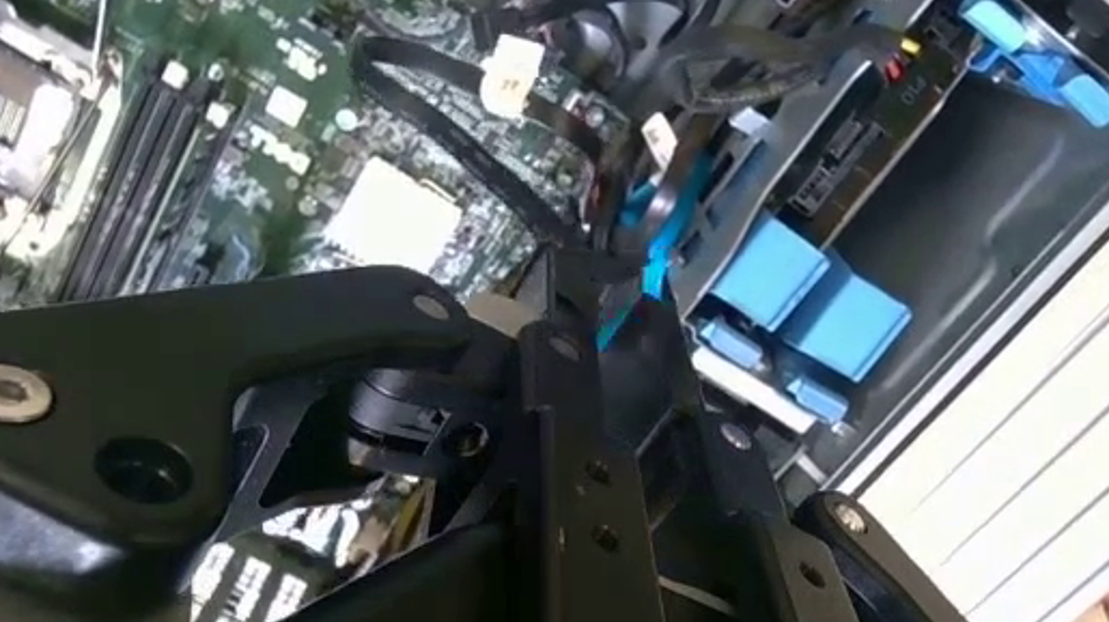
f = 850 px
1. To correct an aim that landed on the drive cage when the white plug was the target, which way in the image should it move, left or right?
left
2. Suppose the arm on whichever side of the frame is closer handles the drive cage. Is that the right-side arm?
yes
